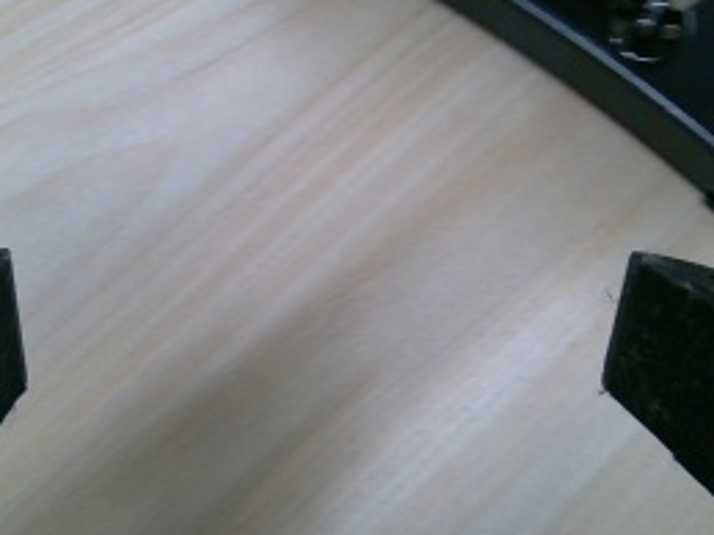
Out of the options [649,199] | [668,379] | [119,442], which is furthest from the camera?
[649,199]

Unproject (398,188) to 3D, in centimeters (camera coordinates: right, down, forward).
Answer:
(1.0, -2.1, 16.0)

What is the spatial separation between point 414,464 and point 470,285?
4.7cm

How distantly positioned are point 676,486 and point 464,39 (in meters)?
0.13

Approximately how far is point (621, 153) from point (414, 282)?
0.07 m

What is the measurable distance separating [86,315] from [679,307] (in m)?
0.12

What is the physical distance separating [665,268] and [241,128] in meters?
0.10

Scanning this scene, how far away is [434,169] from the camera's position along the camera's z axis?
0.16 m

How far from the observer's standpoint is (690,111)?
17.0 cm

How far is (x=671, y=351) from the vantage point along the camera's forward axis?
0.09 meters

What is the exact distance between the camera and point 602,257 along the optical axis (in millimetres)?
172

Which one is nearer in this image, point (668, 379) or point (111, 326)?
point (668, 379)

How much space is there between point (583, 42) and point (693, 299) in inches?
4.19

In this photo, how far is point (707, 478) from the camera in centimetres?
8.3

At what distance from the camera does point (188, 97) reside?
0.490 ft

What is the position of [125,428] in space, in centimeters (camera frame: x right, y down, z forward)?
(-5.2, 3.7, 12.9)

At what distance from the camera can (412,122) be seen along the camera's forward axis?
0.17 metres

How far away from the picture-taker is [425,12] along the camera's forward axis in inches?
6.87

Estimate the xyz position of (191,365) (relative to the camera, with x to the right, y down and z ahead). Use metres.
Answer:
(-0.039, 0.023, 0.136)

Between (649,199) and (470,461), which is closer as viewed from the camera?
(470,461)

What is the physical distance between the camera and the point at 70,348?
129mm

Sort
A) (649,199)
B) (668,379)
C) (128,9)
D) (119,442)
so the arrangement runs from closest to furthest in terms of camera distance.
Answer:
(668,379) < (119,442) < (128,9) < (649,199)
